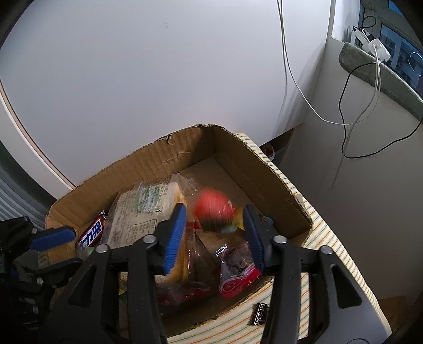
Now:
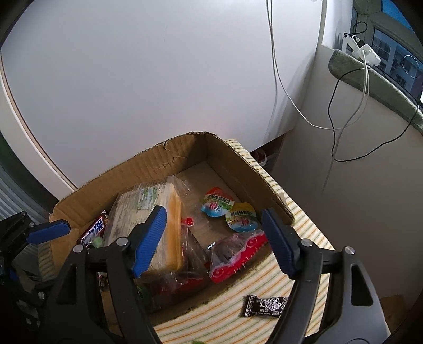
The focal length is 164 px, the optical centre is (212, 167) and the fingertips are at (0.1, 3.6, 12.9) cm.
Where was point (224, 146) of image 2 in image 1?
[234, 140]
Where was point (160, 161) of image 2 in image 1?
[163, 157]
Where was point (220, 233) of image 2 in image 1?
[230, 238]
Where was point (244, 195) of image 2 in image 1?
[255, 195]
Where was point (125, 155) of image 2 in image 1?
[126, 151]
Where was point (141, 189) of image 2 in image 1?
[142, 188]
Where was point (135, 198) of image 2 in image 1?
[135, 199]
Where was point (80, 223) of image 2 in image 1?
[78, 224]
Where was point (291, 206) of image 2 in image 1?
[306, 207]
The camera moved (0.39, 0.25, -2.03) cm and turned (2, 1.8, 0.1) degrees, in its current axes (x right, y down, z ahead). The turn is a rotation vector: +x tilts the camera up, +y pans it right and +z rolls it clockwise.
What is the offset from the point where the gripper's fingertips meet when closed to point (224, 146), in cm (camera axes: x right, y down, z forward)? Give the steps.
In image 1: (234, 140)
Lens distortion: small
Corrected for the turn = (234, 140) rotated by (-2, -1.8, -0.1) degrees = (229, 146)
Shift in x = 229 − 224 = 5 px, too small to triangulate
Depth ≈ 19.6 cm
Right of the camera = (x − centre x) × depth / focal length = (224 − 212) × 19.6 / 164 = 1.4 cm
Down from the camera = (y − centre y) × depth / focal length = (146 − 167) × 19.6 / 164 = -2.5 cm
Offset = (right, down, depth) − fingertips = (1.4, -2.5, 19.6) − (0.1, 3.6, 12.9) = (1.3, -6.1, 6.7) cm
Between the fingers? no
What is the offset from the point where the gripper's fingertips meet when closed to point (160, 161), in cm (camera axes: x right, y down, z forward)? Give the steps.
In image 1: (163, 157)
Lens distortion: small
Corrected for the turn = (163, 157) rotated by (-2, -1.8, -0.1) degrees = (157, 163)
Shift in x = 157 − 160 = -3 px, too small to triangulate
Depth ≈ 21.0 cm
Right of the camera ≈ -7.0 cm
Down from the camera ≈ -0.8 cm
Offset = (right, down, depth) − fingertips = (-7.0, -0.8, 21.0) − (0.1, 3.6, 12.9) = (-7.1, -4.4, 8.1) cm
Between the fingers? no
